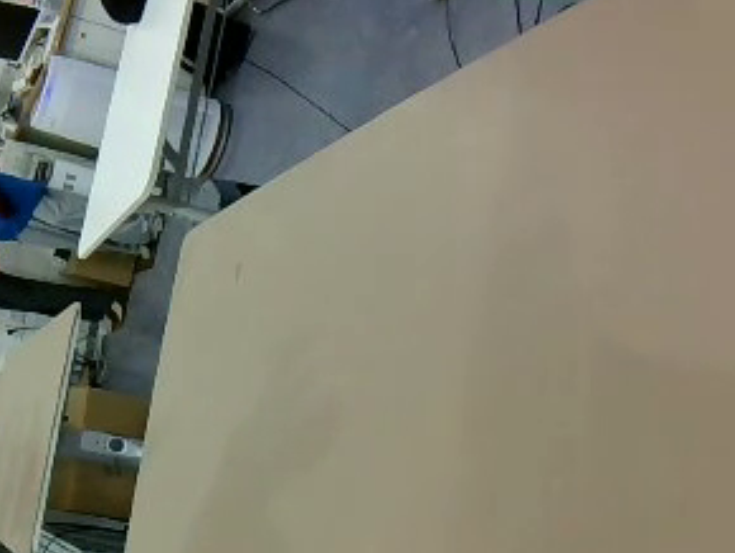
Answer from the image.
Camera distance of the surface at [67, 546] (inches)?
84.8
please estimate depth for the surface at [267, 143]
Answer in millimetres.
3555
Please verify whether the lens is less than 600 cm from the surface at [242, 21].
yes
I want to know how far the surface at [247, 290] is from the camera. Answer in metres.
1.042
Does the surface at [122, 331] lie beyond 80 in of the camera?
yes
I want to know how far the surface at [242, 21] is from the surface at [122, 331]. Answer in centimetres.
199.4
